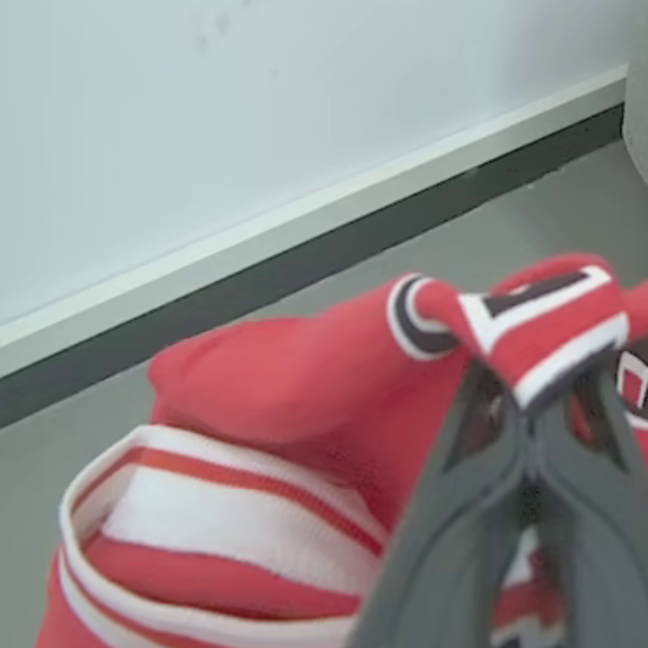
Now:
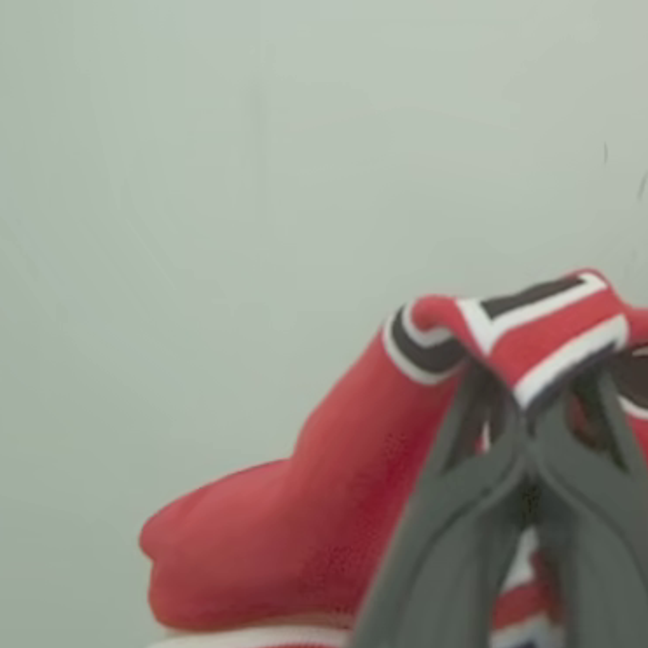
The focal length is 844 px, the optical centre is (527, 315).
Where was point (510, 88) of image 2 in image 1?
out of view
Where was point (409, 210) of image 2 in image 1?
out of view
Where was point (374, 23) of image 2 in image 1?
out of view
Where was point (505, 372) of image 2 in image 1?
on the gripper
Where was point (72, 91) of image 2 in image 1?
out of view
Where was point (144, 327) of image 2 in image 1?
out of view
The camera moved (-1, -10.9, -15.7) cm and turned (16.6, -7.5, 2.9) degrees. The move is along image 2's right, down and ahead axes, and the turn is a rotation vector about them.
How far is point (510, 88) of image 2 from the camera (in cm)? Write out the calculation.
Match in image 1: out of view, so can't triangulate
Estimated depth: about 55.3 cm
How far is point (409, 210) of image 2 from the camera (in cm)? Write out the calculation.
Match in image 1: out of view, so can't triangulate
Estimated depth: about 54.7 cm
